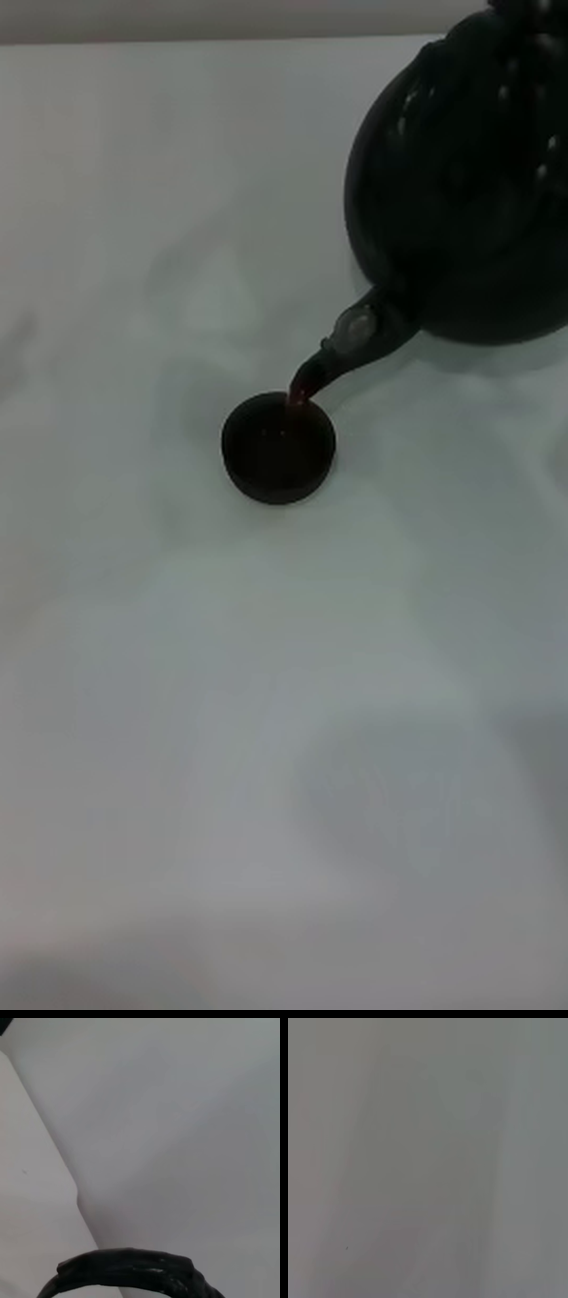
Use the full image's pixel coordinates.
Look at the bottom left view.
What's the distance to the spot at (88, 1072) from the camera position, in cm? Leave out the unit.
63.1

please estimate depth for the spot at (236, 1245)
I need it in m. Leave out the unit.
0.415

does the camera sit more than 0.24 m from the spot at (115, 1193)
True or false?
true

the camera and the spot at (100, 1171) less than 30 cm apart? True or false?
false

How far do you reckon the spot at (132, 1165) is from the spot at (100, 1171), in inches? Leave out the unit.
2.6

